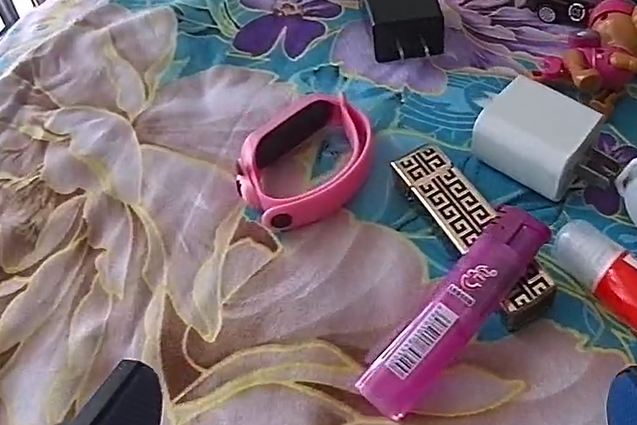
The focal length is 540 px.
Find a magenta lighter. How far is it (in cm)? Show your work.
Pixel: (499, 256)
Opposite edges: (375, 406), (534, 218)
Size in pixels = sqrt((534 - 375)**2 + (406 - 218)**2) = 246 px
Actual size ~ 7.9 cm
Distance from the camera = focal length * actual size / size in pixels = 540 * 7.9 / 246 = 17.3 cm
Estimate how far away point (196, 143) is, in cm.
23.9
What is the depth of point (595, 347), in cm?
17.0
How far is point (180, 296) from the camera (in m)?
0.194
